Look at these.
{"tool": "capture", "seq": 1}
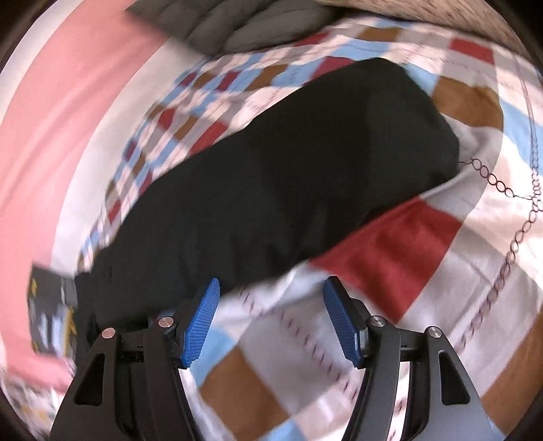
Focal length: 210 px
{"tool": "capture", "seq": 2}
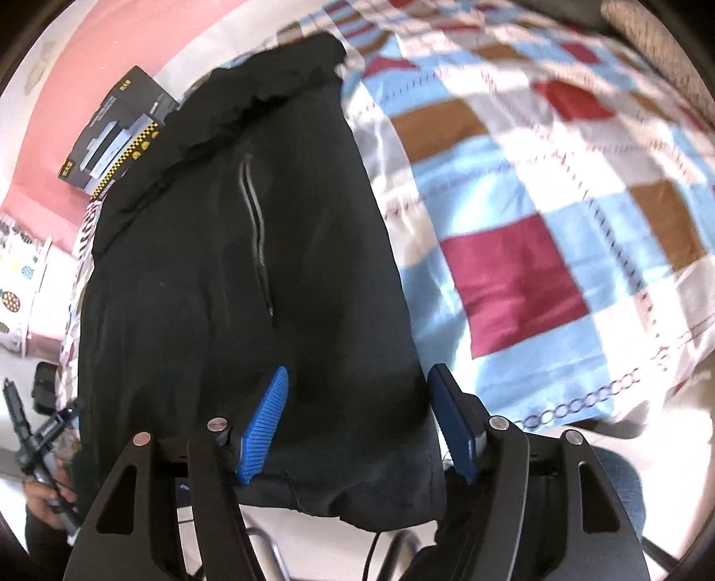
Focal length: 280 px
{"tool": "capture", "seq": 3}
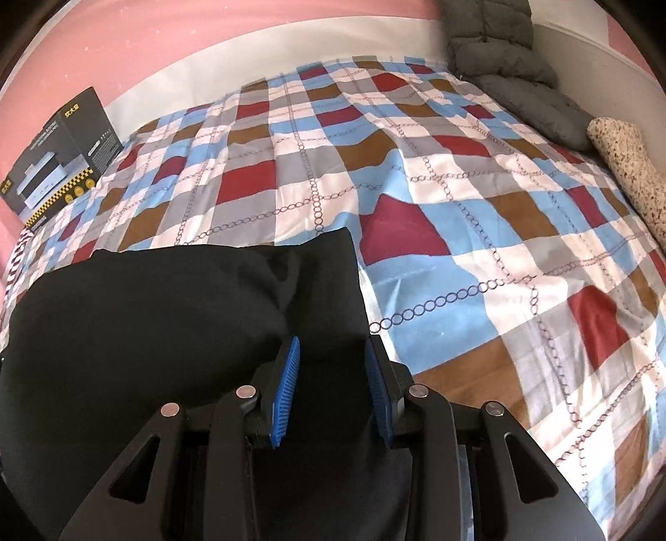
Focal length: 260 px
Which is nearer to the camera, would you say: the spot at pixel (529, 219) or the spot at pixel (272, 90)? the spot at pixel (529, 219)
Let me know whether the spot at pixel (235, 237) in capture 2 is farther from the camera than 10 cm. yes
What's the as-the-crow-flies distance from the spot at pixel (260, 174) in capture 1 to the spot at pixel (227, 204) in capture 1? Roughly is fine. 3 cm
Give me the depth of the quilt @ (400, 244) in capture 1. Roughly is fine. 10 cm
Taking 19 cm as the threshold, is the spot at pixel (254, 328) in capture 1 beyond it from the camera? no
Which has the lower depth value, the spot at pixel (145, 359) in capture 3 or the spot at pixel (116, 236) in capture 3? the spot at pixel (145, 359) in capture 3
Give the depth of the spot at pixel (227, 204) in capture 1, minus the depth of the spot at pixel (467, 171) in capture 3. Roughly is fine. -11 cm
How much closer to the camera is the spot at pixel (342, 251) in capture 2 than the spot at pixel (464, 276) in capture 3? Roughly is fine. 3 cm
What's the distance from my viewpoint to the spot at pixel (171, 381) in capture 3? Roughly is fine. 11 cm
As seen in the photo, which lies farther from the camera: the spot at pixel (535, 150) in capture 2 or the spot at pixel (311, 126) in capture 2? the spot at pixel (311, 126) in capture 2
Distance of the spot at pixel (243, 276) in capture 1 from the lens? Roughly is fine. 12 cm
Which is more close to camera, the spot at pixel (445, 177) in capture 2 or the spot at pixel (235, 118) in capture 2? the spot at pixel (445, 177) in capture 2
